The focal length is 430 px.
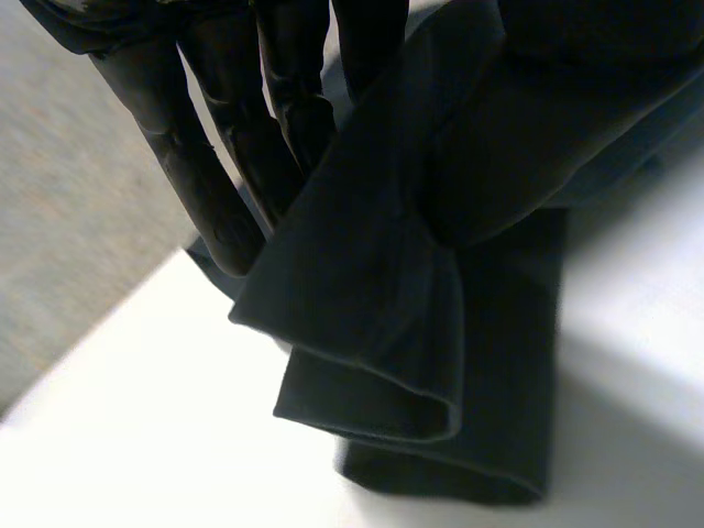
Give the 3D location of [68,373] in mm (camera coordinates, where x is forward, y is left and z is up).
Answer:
(520, 346, -129)

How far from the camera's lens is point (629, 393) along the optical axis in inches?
8.99

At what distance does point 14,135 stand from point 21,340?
0.869 feet

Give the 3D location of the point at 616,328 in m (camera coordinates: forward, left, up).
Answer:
(0.253, -0.156, -0.036)

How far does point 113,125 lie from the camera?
0.557m

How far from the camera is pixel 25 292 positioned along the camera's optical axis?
56.0 cm

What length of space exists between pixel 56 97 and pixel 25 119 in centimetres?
4.4

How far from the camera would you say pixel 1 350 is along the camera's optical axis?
0.564 meters

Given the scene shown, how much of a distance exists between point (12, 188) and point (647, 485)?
67.6cm

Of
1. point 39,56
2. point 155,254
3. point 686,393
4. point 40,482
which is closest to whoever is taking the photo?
point 686,393

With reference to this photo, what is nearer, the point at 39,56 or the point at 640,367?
the point at 640,367

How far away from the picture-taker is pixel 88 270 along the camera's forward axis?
0.586 metres

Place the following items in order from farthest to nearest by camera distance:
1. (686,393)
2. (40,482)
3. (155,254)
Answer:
(155,254) → (40,482) → (686,393)

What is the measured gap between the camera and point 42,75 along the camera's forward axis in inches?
20.18

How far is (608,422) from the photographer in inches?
8.80

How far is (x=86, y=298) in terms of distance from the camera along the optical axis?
0.593 m

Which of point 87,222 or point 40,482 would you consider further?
point 87,222

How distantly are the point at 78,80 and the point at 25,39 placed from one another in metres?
0.062

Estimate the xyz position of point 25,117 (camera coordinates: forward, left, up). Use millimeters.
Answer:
(516, 394, 182)

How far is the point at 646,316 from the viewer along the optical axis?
0.250 metres

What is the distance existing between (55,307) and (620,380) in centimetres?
64.9

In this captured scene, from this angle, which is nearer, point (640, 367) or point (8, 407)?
point (640, 367)
